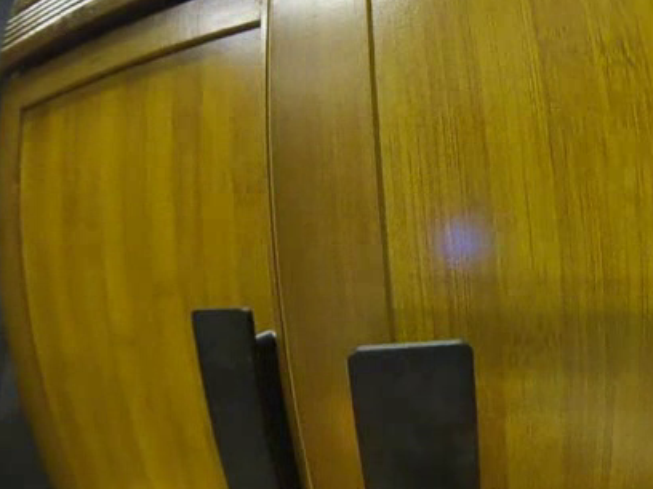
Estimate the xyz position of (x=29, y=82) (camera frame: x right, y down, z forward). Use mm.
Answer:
(-232, -140, 328)

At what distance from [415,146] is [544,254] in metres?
0.07

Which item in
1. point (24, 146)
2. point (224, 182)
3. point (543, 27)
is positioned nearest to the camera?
point (543, 27)

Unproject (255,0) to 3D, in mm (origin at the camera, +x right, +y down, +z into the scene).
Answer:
(-44, -150, 251)

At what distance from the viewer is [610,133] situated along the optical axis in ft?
0.53

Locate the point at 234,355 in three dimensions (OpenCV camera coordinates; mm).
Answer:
(-43, 56, 225)

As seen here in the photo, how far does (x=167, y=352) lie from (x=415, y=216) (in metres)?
0.18

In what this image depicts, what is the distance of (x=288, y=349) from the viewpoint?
0.627 feet

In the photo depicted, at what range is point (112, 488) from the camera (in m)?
0.33

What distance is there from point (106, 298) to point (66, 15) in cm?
22.4

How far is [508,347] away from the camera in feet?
0.58

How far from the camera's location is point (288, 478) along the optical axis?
239 millimetres

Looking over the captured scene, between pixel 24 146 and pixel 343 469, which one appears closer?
pixel 343 469

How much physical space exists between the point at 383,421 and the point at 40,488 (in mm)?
1185

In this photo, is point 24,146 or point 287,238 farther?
point 24,146

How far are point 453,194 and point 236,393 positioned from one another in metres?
0.14

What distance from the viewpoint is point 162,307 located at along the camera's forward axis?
28.3 centimetres

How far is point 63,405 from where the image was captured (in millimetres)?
335

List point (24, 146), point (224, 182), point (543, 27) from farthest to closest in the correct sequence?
point (24, 146) → point (224, 182) → point (543, 27)

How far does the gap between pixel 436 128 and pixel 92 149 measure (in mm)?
230

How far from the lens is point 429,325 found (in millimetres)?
180

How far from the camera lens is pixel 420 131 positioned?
0.18 metres
